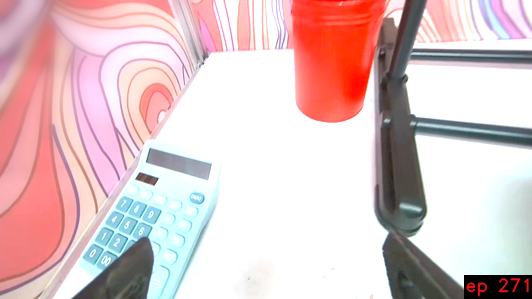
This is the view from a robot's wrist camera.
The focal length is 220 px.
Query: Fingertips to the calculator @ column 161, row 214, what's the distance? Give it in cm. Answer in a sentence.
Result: That's about 18.2 cm.
